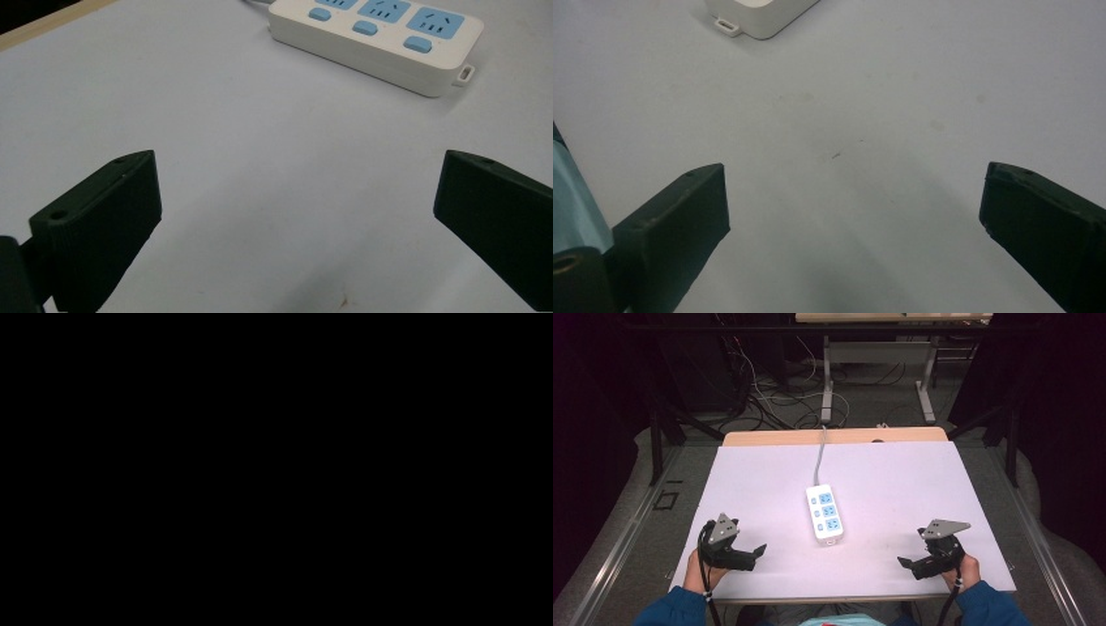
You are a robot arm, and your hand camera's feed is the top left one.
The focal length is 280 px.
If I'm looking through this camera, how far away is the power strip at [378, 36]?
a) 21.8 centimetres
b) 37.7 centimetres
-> a
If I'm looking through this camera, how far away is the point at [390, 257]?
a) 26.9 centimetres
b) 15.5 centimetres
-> b
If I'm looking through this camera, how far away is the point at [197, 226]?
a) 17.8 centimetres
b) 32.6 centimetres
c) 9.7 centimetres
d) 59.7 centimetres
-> a
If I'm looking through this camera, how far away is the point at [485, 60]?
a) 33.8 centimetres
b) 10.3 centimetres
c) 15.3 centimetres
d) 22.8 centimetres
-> d
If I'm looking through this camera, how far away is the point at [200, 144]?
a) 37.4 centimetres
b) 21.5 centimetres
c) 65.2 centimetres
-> b
